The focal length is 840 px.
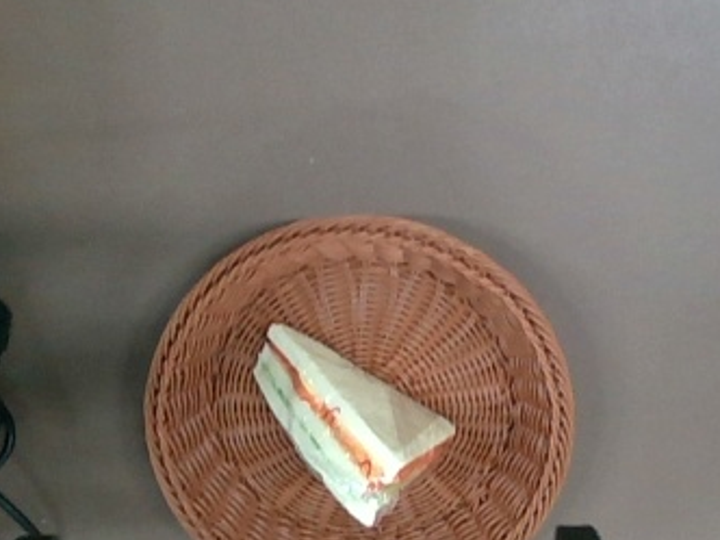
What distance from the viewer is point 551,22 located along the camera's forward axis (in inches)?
22.07

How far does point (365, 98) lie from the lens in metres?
0.580

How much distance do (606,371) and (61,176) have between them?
1.368 ft

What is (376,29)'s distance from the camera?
0.570m

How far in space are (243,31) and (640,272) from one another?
32.6 cm

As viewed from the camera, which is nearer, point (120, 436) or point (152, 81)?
point (152, 81)

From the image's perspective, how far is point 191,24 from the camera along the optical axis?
1.893 feet

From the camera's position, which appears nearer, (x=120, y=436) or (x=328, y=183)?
(x=328, y=183)

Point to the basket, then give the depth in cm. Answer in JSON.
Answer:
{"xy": [207, 473], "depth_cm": 61.9}

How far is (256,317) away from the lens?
0.606 m

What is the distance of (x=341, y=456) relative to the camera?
52.8 centimetres

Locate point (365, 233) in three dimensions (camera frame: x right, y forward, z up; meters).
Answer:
(0.004, 0.546, 0.024)

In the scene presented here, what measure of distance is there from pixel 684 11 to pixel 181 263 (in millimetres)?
392

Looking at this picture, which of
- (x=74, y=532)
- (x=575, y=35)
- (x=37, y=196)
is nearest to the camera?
(x=575, y=35)

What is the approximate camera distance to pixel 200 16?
1.887 ft

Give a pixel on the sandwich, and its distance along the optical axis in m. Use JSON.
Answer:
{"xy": [348, 421], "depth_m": 0.529}

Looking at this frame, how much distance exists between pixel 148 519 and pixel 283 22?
38.8 centimetres

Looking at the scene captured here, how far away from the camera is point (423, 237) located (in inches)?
21.38

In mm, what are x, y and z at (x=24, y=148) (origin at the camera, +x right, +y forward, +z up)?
(-233, 603, 85)
